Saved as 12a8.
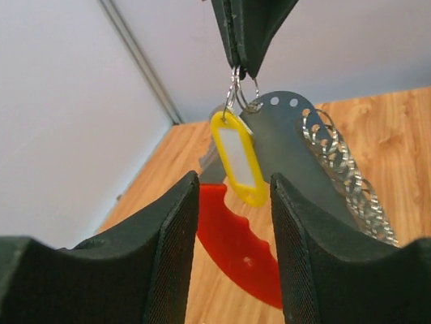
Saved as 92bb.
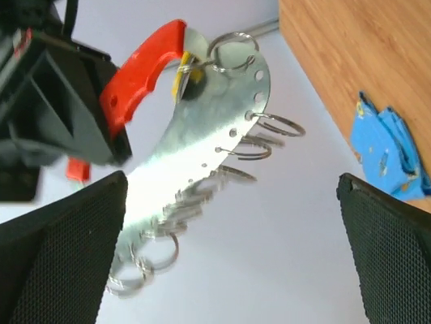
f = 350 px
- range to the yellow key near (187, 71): 16.2 cm
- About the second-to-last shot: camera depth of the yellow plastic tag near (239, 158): 16.6 cm
